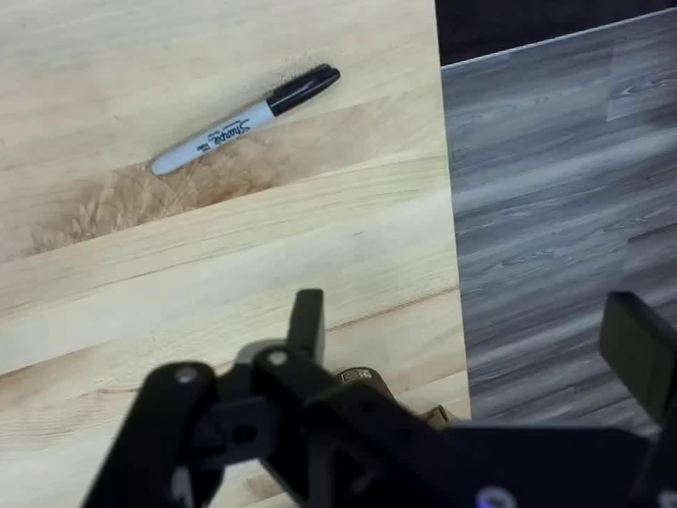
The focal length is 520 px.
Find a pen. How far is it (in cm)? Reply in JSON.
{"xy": [244, 120], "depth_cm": 33.3}
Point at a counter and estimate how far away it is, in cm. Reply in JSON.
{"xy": [54, 339], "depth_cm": 38.7}
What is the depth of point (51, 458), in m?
0.443
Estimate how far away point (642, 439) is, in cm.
9.4
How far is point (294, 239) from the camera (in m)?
0.401
